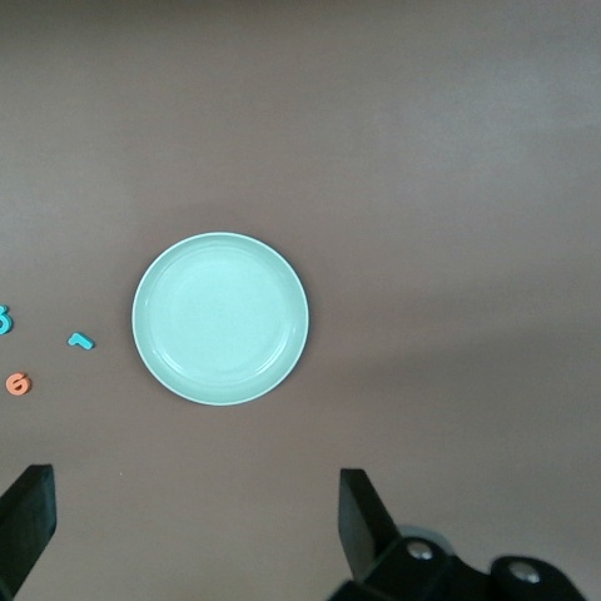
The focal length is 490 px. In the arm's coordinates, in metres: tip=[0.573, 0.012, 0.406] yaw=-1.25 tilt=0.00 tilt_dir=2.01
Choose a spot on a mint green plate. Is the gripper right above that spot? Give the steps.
Mint green plate: at (220, 306)
Spot straight below the gripper: (222, 313)
Error right in the image ≈ -0.002 m
Error up in the image ≈ 0.008 m
Image right, in the arm's axes = (cos(yaw), sin(yaw)) = (cos(-1.25), sin(-1.25)) = (0.315, -0.949)
Image up, in the arm's axes = (-sin(yaw), cos(yaw)) = (0.949, 0.315)
Move = error right × image right + error up × image up = -0.002 × (0.315, -0.949) + 0.008 × (0.949, 0.315) = (0.007, 0.004) m
Target = tip + move = (0.573, 0.012) + (0.007, 0.004) = (0.580, 0.016) m
Length of the move = √(0.007² + 0.004²) = 0.008 m
Lined up (within 0.02 m)? 0.008 < 0.02, so yes
